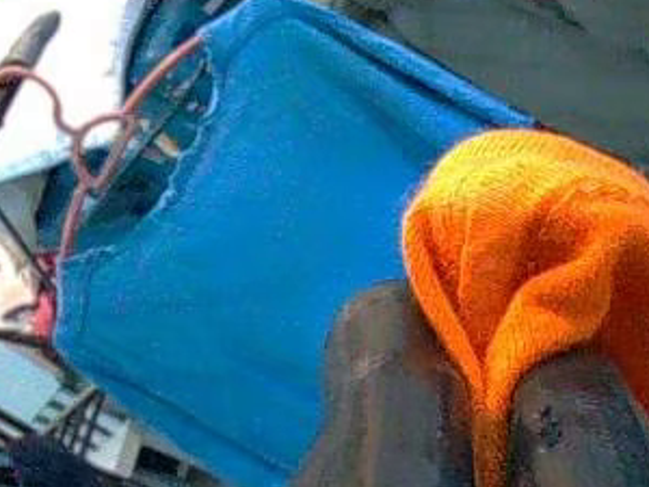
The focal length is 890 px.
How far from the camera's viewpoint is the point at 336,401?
0.074 metres

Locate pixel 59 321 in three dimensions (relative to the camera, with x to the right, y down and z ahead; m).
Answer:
(-0.241, 0.072, 0.816)

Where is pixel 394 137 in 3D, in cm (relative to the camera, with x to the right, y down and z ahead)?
(6.4, -9.6, 79.6)

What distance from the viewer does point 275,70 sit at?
773mm

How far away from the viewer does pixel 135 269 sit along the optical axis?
795 mm

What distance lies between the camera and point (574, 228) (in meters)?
0.077

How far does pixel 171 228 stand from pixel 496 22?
19.24 inches

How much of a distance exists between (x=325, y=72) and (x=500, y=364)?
72.1cm

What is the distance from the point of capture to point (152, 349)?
0.809m

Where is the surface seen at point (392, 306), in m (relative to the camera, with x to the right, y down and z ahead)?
(0.006, 0.006, 0.082)

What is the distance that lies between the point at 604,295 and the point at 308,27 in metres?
0.712

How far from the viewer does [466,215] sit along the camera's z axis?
0.253 ft

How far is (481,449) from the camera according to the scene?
74 mm

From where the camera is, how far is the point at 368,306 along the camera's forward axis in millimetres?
84

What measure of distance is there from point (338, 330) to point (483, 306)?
0.051 feet

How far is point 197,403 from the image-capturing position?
825mm

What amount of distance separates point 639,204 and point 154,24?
125.5cm
